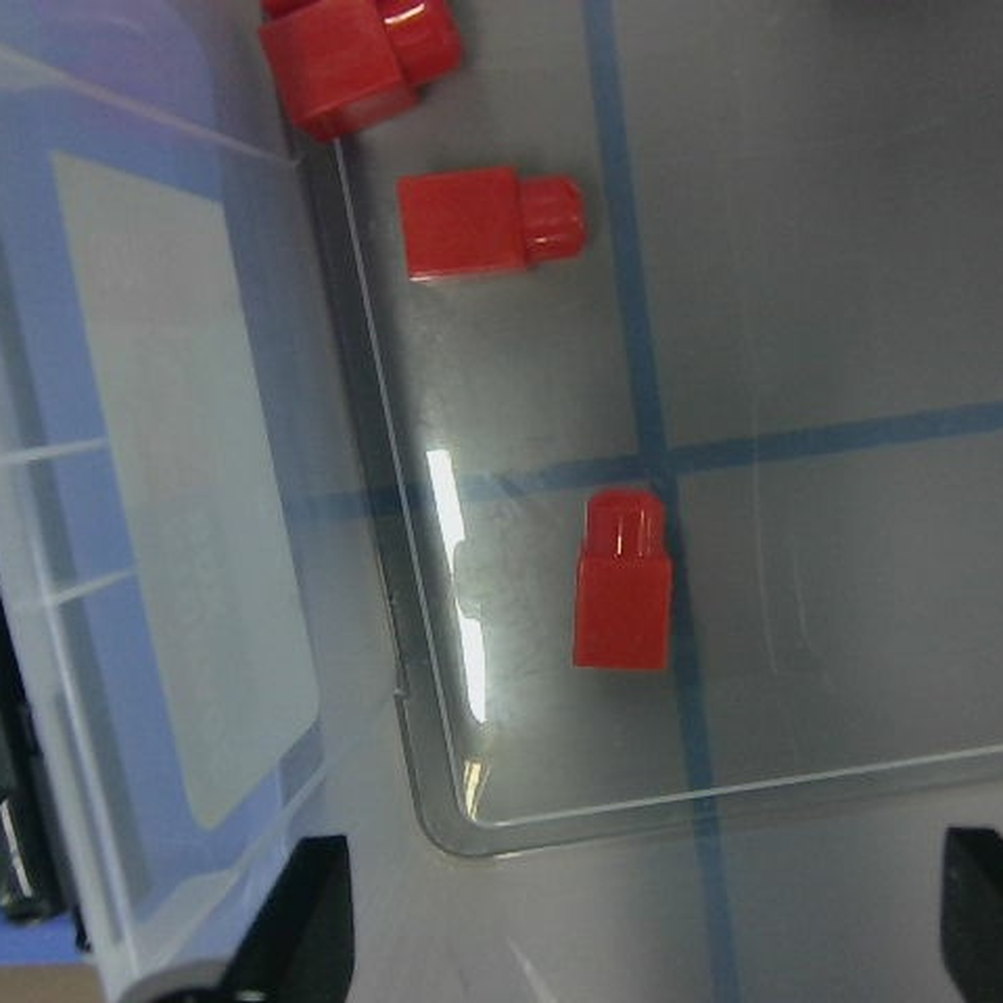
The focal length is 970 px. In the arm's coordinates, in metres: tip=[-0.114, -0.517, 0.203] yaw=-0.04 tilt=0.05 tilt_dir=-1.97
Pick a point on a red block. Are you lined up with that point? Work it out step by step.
Red block: at (623, 604)
Where the gripper would land: (612, 605)
Error right in the picture ≈ 0.004 m
Error up in the picture ≈ 0.000 m
Picture right, in the arm's axes = (cos(yaw), sin(yaw)) = (cos(-0.04), sin(-0.04)) = (0.999, -0.040)
Picture up, in the arm's axes = (-sin(yaw), cos(yaw)) = (0.040, 0.999)
Move = error right × picture right + error up × picture up = 0.004 × (0.999, -0.040) + 0.000 × (0.040, 0.999) = (0.004, 0.000) m
Goal = tip + move = (-0.114, -0.517) + (0.004, 0.000) = (-0.110, -0.517) m
Length of the move = √(0.004² + 0.000²) = 0.004 m
Lined up (within 0.02 m)? 0.004 < 0.02, so yes
